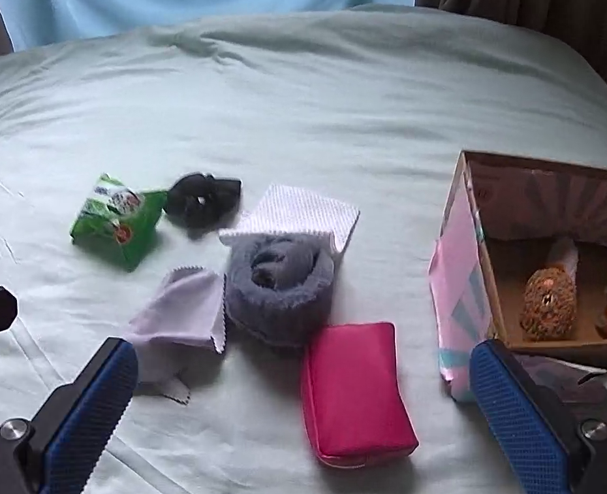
Please tell me the depth of point x=435, y=210 as seen from the camera.
37.7 cm.
How far away from the viewer does point x=185, y=242 sit?
It's 35.7 cm away.
Please determine how far apart point x=500, y=480 and point x=111, y=65 are.
I get 77.5 cm.
What is the depth value of point x=500, y=480?
21.9 cm.
What's the distance from my viewpoint to point x=515, y=487?
It's about 21.4 cm away.
Tell me the distance between the camera and point x=341, y=110.
It's roughly 48.3 cm from the lens.
